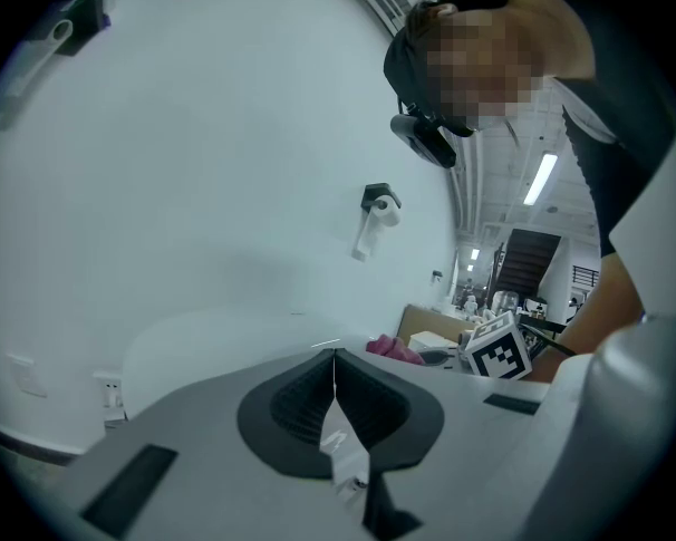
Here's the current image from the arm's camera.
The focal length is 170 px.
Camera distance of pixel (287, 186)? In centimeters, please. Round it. Approx. 39 cm
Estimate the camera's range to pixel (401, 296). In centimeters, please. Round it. Approx. 113 cm
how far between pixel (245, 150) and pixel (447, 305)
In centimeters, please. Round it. Approx. 157 cm
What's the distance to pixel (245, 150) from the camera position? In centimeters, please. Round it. Approx. 29 cm
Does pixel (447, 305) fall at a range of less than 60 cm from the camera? No
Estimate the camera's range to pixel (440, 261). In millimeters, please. Approx. 2186 mm
